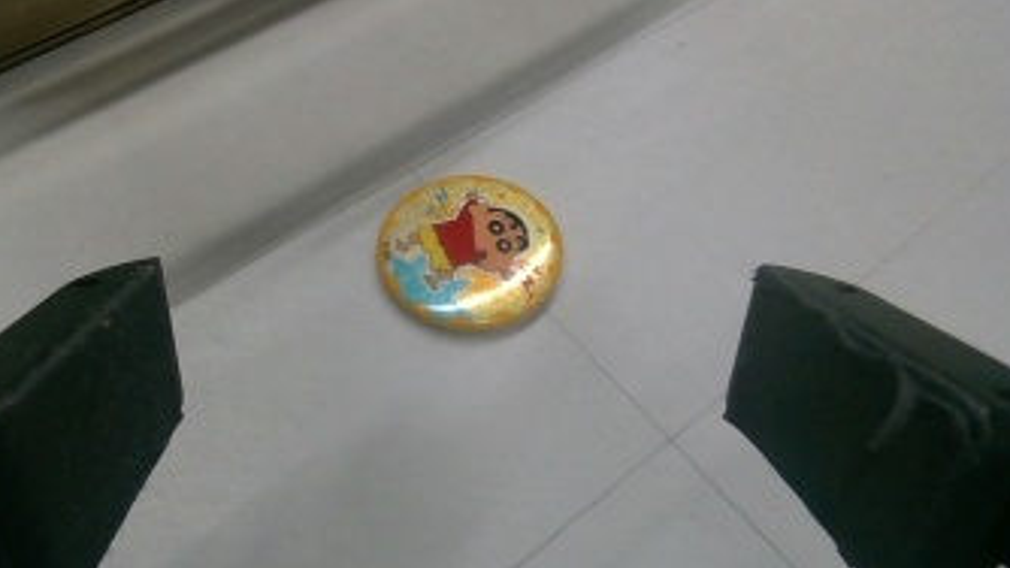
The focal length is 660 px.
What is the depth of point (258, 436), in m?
0.14
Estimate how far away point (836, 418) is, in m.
0.07
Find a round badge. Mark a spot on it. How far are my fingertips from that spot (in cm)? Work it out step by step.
Where the fingertips would meet: at (440, 328), depth ≈ 10.8 cm
Round badge: at (470, 240), depth ≈ 15.5 cm
Forward = object depth − fingertip depth = 15.5 − 10.8 = 4.7 cm
Right of the fingertips ≈ 0.9 cm
Down from the fingertips ≈ -2.3 cm
Straight-line distance = √(forward² + right² + down²) = √(4.7² + 0.9² + (-2.3)²) = 5.3 cm
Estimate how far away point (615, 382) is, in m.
0.14
